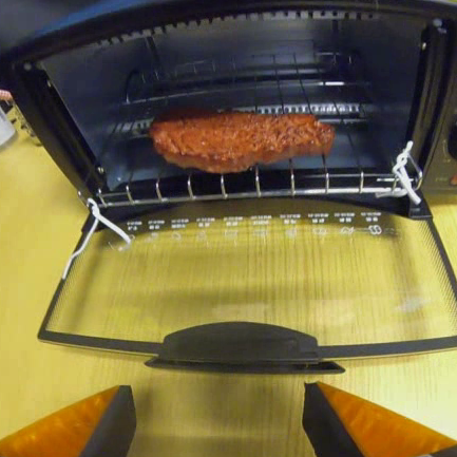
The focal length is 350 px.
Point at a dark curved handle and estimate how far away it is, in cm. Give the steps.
Location: (246, 348)
Edges: (157, 347), (319, 347)
Size in the image = 319 - 157 = 162 px
True size ~ 10.7 cm
Depth = focal length * true size / size in the image = 350 * 10.7 / 162 = 23.1 cm
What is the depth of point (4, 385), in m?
0.25
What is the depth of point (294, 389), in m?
0.20
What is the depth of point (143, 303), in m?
0.27
